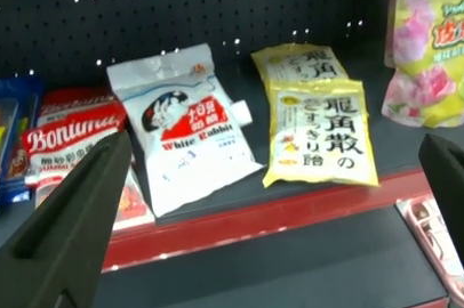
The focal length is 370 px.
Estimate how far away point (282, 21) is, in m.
0.596
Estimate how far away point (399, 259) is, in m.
0.802
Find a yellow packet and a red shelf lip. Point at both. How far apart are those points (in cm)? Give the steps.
Yellow packet: at (320, 130), depth ≈ 47.2 cm
Red shelf lip: at (148, 244), depth ≈ 41.2 cm
Gap in the image plane ≈ 24.0 cm
Depth gap = 47.2 − 41.2 = 6.0 cm
Straight-line distance = √(gap in the image plane² + depth gap²) = √(24.0² + 6.0²) = 24.7 cm
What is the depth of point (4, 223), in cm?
40.8
